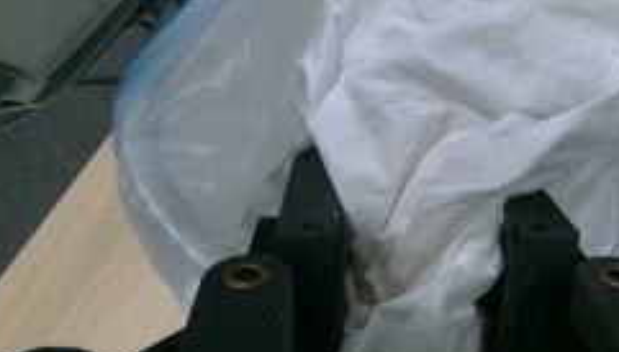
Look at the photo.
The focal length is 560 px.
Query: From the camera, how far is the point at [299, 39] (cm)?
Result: 23.8 centimeters
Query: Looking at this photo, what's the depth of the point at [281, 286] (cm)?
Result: 7.1 centimeters
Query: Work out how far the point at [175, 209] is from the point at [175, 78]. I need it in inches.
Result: 2.1 inches
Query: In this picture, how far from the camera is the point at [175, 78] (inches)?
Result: 9.2 inches
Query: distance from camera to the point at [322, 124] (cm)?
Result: 9.5 centimeters
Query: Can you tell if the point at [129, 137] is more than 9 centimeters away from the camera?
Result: yep
